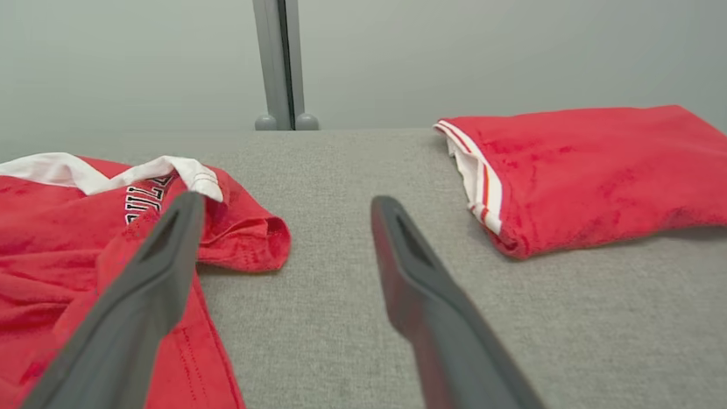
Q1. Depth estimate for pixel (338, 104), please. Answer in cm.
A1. roughly 70.2cm

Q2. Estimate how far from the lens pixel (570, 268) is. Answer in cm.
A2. roughly 27.3cm

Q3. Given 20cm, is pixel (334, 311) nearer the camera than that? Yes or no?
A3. no

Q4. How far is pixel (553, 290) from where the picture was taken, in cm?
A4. roughly 25.9cm

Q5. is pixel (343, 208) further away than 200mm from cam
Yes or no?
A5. yes

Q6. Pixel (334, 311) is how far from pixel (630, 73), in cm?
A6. roughly 63.8cm

